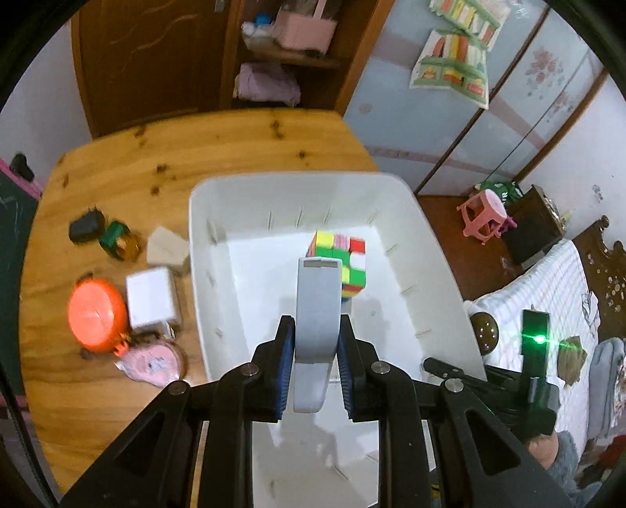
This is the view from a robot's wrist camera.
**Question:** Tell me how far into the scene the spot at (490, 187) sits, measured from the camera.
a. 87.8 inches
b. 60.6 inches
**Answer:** b

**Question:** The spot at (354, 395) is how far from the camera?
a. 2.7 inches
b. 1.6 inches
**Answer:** a

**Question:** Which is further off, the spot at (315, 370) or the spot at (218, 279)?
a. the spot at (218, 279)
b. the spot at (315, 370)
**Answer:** a

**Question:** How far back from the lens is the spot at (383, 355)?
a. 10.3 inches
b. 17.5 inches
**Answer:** a

